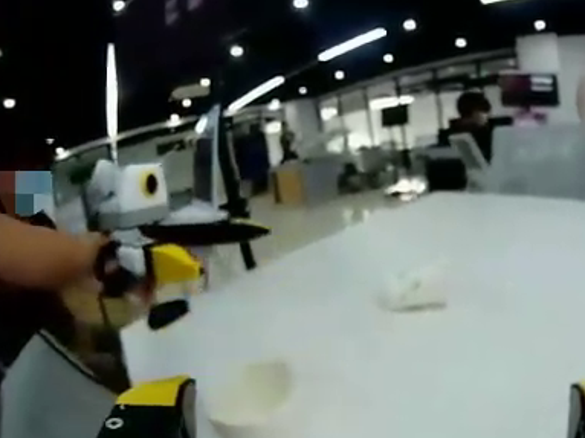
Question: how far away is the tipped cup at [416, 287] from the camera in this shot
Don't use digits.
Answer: Forty-two centimetres

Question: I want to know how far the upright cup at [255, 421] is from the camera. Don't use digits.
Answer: Eighteen centimetres

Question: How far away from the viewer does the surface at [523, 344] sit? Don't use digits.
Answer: Twenty-eight centimetres

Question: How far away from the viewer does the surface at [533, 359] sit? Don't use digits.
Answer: Twenty-five centimetres

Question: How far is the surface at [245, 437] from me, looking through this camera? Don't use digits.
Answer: Eighteen centimetres

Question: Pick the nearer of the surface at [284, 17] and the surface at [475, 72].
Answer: The surface at [284, 17]

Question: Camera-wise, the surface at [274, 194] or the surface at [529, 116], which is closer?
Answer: The surface at [529, 116]

